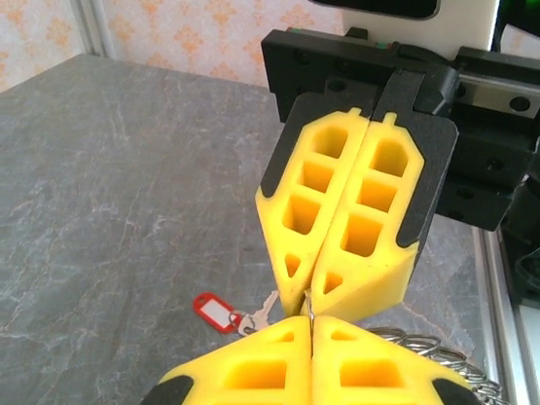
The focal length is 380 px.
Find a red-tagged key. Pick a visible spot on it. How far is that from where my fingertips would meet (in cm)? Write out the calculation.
Where the fingertips would meet: pixel (311, 335), depth ~ 9.4 cm
Red-tagged key: pixel (215, 310), depth ~ 33.2 cm
Forward = object depth - fingertip depth = 33.2 - 9.4 = 23.8 cm
Right of the fingertips ~ -8.0 cm
Down from the fingertips ~ 6.6 cm
Straight-line distance = sqrt(forward**2 + right**2 + down**2) = sqrt(23.8**2 + (-8.0)**2 + 6.6**2) = 26.0 cm
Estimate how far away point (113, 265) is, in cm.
36.0
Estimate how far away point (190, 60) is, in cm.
75.6
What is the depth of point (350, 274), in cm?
10.3
